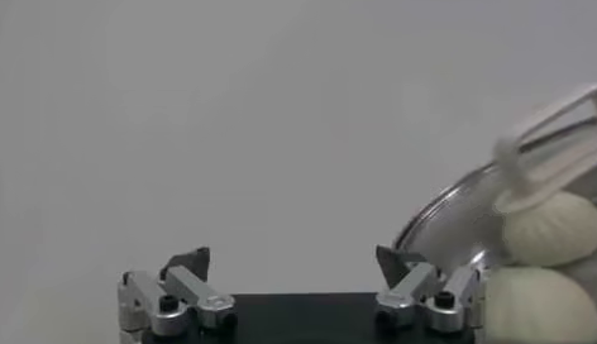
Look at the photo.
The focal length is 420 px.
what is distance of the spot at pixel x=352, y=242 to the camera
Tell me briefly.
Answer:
The depth of the spot at pixel x=352, y=242 is 621 mm.
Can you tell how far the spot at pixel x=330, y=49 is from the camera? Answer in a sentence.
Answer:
The camera sees the spot at pixel x=330, y=49 at a depth of 586 mm.
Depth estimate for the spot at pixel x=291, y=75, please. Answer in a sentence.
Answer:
From where the picture was taken, the spot at pixel x=291, y=75 is about 588 mm away.
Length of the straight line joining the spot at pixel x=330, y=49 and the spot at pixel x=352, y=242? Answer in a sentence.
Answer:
A straight line from the spot at pixel x=330, y=49 to the spot at pixel x=352, y=242 would be 279 mm long.
